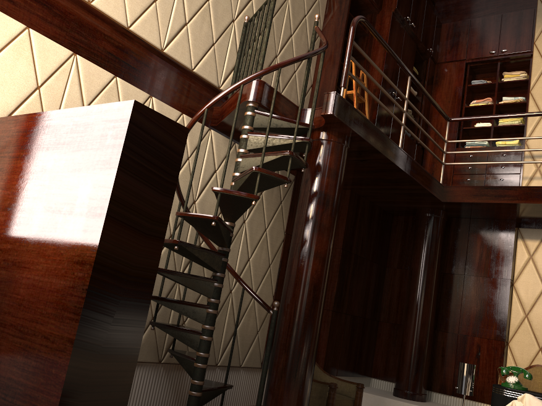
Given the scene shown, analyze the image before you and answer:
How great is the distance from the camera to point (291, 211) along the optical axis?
5.10 m

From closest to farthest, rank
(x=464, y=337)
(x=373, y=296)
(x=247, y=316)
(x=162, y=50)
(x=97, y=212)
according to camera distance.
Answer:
(x=97, y=212) → (x=162, y=50) → (x=247, y=316) → (x=464, y=337) → (x=373, y=296)

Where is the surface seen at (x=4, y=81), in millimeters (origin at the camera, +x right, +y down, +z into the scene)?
(-1422, -651, 2967)

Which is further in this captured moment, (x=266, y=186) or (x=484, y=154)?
(x=484, y=154)

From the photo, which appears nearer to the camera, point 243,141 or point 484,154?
point 243,141

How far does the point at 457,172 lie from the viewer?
6156mm

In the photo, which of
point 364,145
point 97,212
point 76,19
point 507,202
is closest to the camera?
point 97,212

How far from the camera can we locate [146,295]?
221 centimetres

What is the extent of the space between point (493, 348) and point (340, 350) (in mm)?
1494

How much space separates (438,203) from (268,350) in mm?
2635

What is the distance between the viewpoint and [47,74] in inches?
125

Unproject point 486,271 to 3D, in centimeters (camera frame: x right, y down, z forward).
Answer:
(220, 70, 553)

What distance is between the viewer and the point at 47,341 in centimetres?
205

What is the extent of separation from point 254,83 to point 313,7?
2.03m

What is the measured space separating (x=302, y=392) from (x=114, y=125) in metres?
2.29

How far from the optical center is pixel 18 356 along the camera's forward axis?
6.98 feet

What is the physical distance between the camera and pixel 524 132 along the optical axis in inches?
232

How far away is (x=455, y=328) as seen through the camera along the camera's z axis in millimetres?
5565

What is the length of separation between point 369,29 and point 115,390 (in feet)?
10.4

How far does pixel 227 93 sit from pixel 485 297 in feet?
11.8

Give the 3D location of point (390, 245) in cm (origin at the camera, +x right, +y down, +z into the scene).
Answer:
(137, 49, 624)

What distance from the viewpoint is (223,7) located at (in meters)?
4.31

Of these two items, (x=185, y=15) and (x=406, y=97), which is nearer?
(x=185, y=15)
